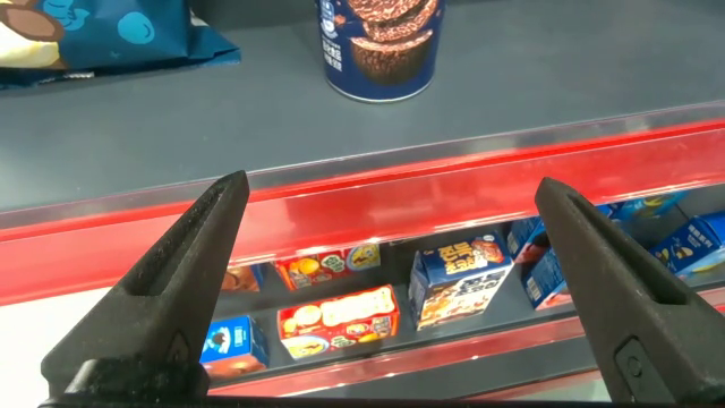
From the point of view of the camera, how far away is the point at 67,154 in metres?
0.19

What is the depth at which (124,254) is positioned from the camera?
0.18 m

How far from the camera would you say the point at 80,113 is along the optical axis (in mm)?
208

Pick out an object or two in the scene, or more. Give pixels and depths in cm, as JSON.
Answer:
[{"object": "red shelf lip", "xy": [453, 193], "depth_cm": 19.3}]

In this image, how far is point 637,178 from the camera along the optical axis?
0.21 m

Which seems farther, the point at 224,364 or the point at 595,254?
the point at 224,364

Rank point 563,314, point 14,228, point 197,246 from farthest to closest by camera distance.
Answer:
point 563,314 > point 14,228 > point 197,246

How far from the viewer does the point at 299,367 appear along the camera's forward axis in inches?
19.73

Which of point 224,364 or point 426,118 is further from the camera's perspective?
point 224,364

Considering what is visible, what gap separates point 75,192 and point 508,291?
530 mm

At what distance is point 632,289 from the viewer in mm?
81

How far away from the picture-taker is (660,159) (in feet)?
0.66

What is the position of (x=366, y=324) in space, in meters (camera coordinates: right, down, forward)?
(0.005, 0.149, 0.469)

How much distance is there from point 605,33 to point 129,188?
29.9cm

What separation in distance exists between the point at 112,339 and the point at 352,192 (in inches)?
4.98

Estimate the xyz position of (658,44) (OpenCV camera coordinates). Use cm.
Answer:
(18.9, -10.3, 23.4)

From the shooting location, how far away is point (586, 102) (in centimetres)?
20.4

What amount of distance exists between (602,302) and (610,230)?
0.062ft
